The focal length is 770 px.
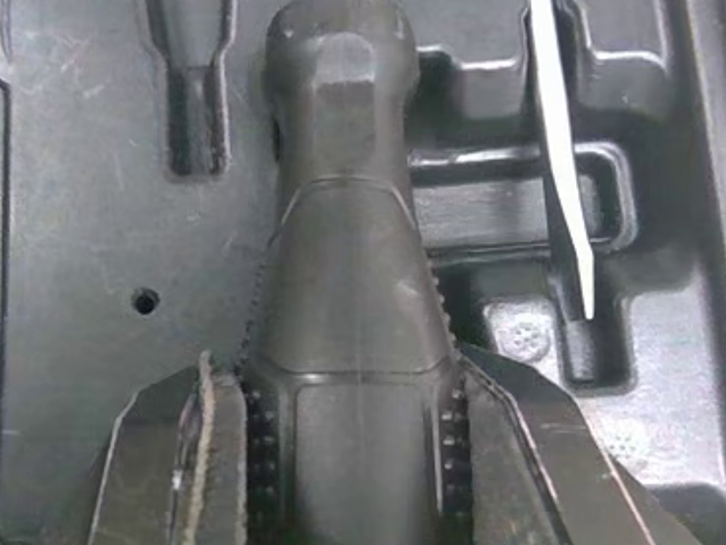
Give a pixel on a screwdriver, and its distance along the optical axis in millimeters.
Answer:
[343,95], 85 millimeters

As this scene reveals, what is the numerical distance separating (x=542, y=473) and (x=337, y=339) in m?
0.023

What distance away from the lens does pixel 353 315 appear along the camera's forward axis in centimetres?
7.7

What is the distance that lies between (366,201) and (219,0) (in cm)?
5.5

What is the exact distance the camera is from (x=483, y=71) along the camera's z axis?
0.117 metres

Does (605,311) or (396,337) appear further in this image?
(605,311)

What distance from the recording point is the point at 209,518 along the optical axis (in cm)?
6.1

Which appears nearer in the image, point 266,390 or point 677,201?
point 266,390

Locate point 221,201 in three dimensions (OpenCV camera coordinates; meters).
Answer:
(-0.020, -0.010, 0.108)

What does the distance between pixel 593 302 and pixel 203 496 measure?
6.8cm

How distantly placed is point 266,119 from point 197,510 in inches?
2.55

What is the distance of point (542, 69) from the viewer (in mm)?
117

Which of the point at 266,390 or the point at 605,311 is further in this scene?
the point at 605,311

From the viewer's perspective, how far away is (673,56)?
117 millimetres

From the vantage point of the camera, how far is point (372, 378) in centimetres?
7.5

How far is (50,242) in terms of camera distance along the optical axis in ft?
0.343

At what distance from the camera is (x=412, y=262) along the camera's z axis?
0.081 metres

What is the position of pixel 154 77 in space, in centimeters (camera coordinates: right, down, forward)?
(-3.1, -2.8, 11.1)
